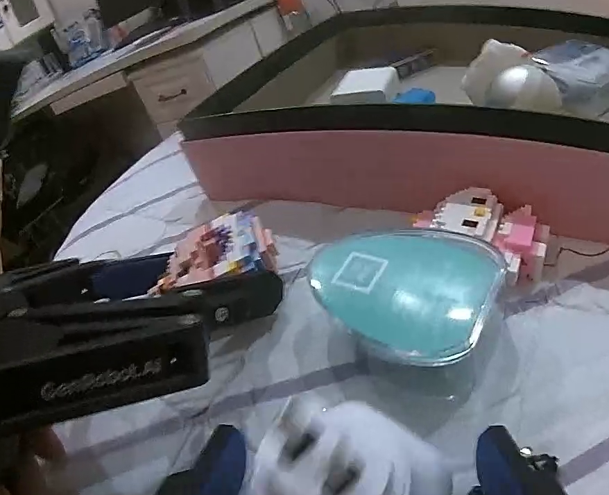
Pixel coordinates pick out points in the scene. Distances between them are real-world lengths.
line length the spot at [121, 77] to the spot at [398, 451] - 1.398 m.
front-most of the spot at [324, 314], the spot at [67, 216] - The spot at [324, 314].
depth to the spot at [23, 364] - 0.084 m.
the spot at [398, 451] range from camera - 0.090 m.
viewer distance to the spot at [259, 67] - 0.302 m.
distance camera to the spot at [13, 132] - 1.683 m.
